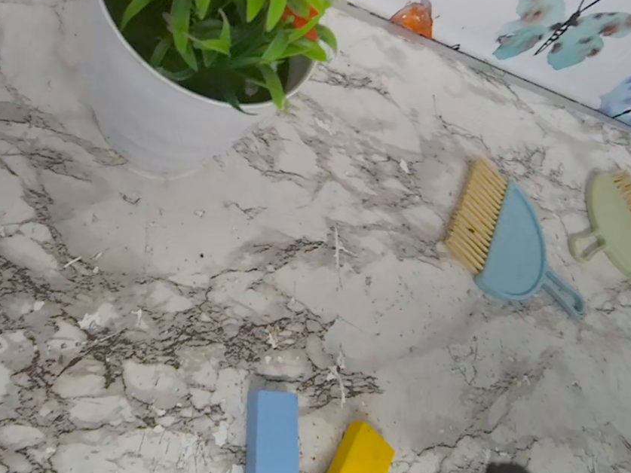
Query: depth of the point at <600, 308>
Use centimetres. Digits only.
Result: 54.8
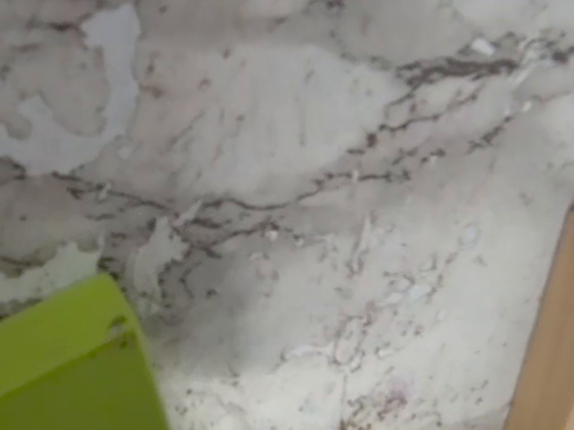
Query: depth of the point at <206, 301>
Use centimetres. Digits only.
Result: 10.4
